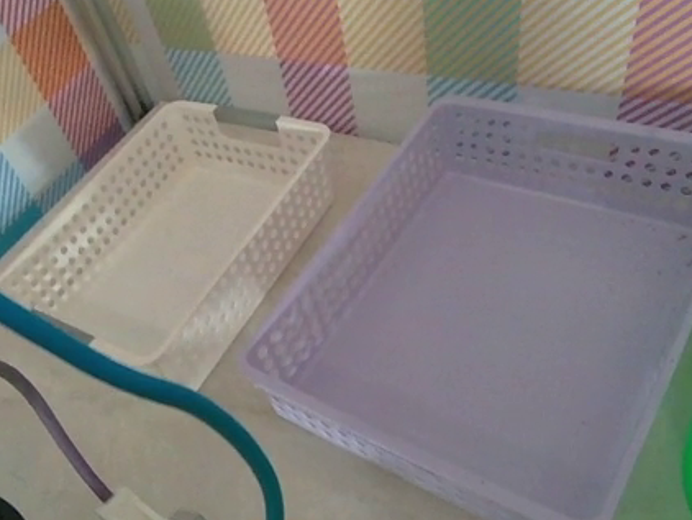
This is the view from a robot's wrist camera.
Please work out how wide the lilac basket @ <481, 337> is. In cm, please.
Around 25.7 centimetres
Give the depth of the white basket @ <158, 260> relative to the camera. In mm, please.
Around 668 millimetres
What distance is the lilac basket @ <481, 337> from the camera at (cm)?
Around 51.7 centimetres
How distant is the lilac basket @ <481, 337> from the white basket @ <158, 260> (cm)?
Around 33.0 centimetres
